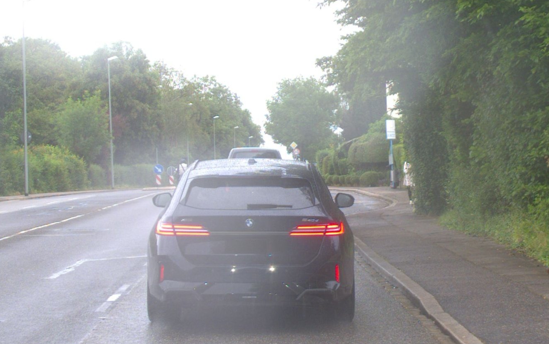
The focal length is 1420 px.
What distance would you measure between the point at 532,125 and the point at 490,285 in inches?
208

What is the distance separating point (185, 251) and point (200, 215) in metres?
0.33

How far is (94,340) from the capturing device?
39.0ft

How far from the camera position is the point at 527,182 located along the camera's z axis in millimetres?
20516

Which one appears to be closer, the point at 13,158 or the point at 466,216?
the point at 466,216

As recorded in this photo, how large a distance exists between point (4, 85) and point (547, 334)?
209ft

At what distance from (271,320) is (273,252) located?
56 cm

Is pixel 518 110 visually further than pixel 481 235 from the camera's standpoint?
No

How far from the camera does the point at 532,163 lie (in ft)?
66.8

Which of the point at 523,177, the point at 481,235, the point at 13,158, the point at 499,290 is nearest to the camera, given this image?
the point at 499,290

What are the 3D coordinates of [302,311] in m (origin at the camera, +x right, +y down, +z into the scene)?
(0.24, 1.15, 11.84)

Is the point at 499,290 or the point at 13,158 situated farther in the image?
the point at 13,158

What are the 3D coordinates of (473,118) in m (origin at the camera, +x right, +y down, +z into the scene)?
(3.74, -0.99, 26.71)

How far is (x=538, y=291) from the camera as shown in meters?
14.9

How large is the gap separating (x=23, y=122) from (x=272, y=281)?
6419cm

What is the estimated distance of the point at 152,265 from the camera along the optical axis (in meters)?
11.9

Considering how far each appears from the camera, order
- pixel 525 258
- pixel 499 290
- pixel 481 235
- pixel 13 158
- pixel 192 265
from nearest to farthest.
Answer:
pixel 192 265
pixel 499 290
pixel 525 258
pixel 481 235
pixel 13 158

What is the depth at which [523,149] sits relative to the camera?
20.8 meters

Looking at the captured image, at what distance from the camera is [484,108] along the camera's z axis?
2685 cm

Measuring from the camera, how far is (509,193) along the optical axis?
24424 mm

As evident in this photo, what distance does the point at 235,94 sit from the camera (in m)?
11.8

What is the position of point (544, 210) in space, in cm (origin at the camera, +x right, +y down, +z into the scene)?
(372, 53, 1960)

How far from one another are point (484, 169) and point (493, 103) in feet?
4.07
